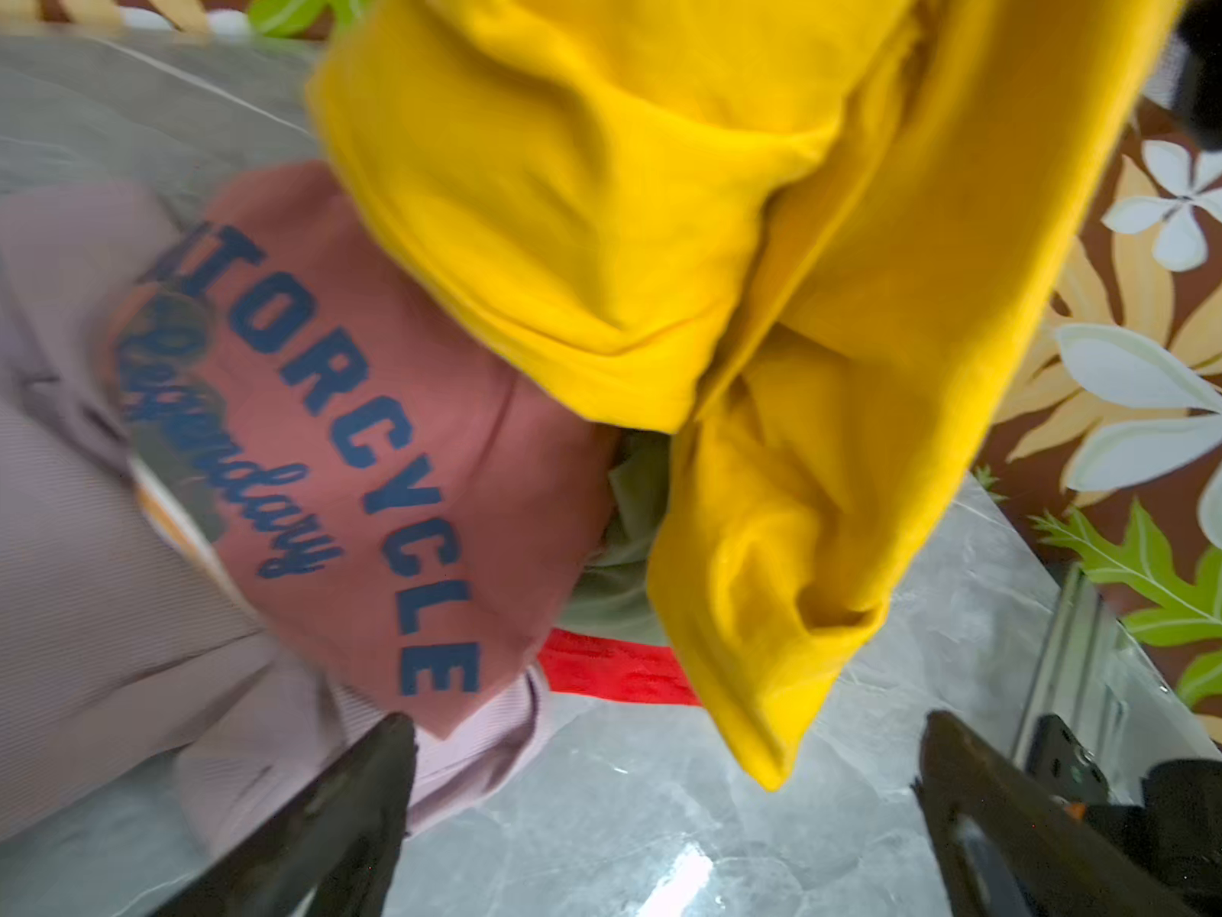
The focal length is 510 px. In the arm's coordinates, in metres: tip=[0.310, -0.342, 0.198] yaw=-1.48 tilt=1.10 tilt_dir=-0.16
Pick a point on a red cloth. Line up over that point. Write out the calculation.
Red cloth: at (596, 666)
Spot straight below the gripper: (485, 788)
Error right in the picture ≈ 0.048 m
Error up in the picture ≈ 0.052 m
Picture right, in the arm's axes = (cos(yaw), sin(yaw)) = (cos(-1.48), sin(-1.48)) = (0.091, -0.996)
Picture up, in the arm's axes = (-sin(yaw), cos(yaw)) = (0.996, 0.091)
Move = error right × picture right + error up × picture up = 0.048 × (0.091, -0.996) + 0.052 × (0.996, 0.091) = (0.056, -0.043) m
Goal = tip + move = (0.310, -0.342) + (0.056, -0.043) = (0.366, -0.385) m
Length of the move = √(0.056² + (-0.043)²) = 0.071 m
Lined up before the move (within 0.02 m)? 0.071 ≥ 0.02, so no
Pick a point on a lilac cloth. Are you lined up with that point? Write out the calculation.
Lilac cloth: at (101, 663)
Spot straight below the gripper: (485, 788)
Error right in the picture ≈ -0.138 m
Error up in the picture ≈ 0.034 m
Picture right, in the arm's axes = (cos(yaw), sin(yaw)) = (cos(-1.48), sin(-1.48)) = (0.091, -0.996)
Picture up, in the arm's axes = (-sin(yaw), cos(yaw)) = (0.996, 0.091)
Move = error right × picture right + error up × picture up = -0.138 × (0.091, -0.996) + 0.034 × (0.996, 0.091) = (0.021, 0.141) m
Goal = tip + move = (0.310, -0.342) + (0.021, 0.141) = (0.331, -0.201) m
Length of the move = √(0.021² + 0.141²) = 0.143 m
Lined up (within 0.02 m)? 0.143 ≥ 0.02, so no
